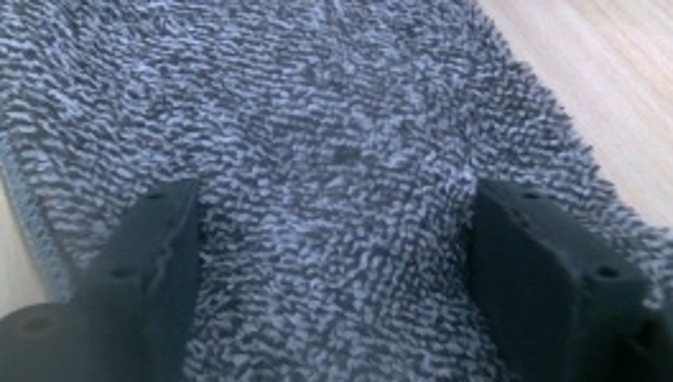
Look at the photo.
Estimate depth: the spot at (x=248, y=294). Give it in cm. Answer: Approximately 9.0 centimetres.
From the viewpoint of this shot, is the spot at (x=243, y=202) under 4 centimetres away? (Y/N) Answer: N
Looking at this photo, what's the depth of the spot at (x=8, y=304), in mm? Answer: Maybe 107 millimetres.
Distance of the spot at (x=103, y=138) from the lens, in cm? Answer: 10.1 centimetres.
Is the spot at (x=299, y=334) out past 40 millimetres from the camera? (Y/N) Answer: Y
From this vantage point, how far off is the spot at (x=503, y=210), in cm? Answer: 8.5 centimetres or so.
